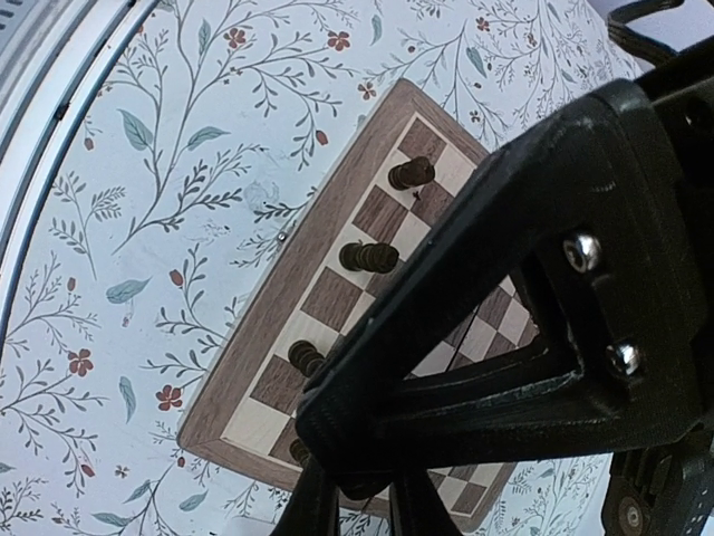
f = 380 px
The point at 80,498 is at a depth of 18.3 cm.
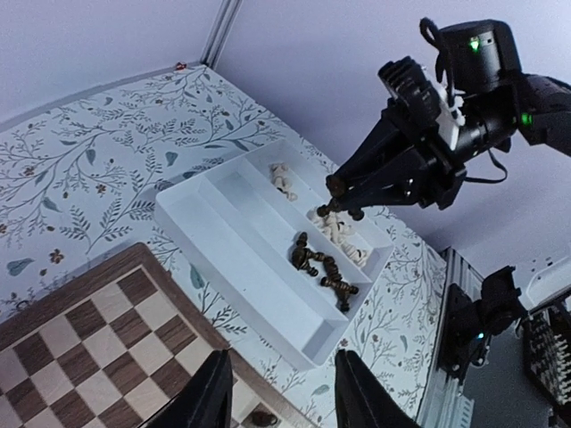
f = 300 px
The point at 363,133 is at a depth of 60.1 cm.
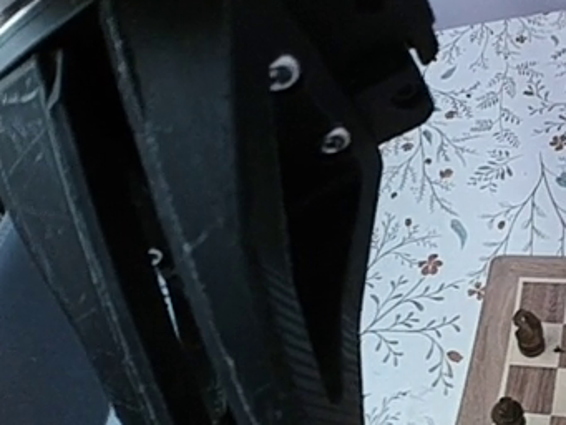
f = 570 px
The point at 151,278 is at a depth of 7.7 cm.
